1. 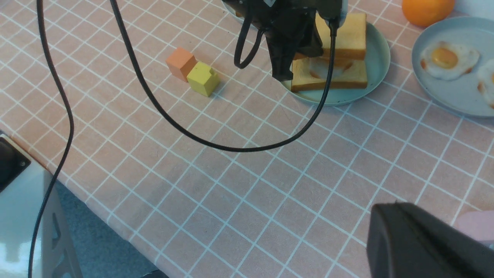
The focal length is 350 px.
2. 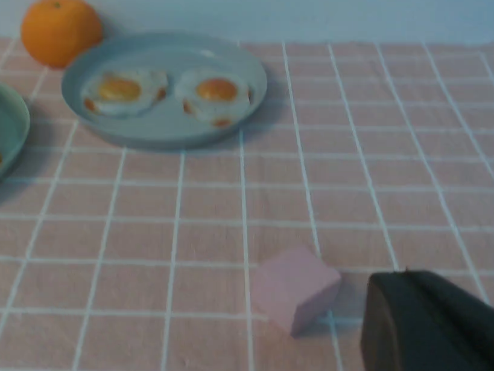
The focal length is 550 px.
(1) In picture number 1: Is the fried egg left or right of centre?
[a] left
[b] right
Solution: [b] right
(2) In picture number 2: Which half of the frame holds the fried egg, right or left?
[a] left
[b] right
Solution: [a] left
